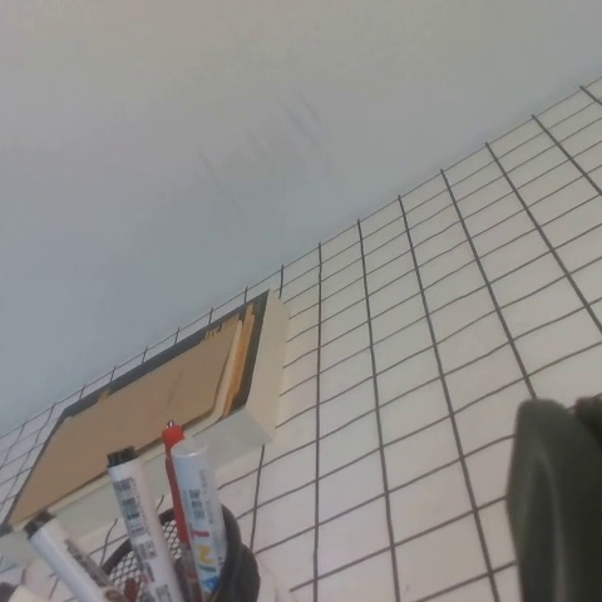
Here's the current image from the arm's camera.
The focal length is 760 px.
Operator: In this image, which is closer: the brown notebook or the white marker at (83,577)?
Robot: the white marker
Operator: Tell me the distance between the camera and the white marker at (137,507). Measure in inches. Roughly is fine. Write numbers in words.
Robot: thirteen inches
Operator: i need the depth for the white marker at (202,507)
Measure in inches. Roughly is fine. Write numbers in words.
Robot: twelve inches
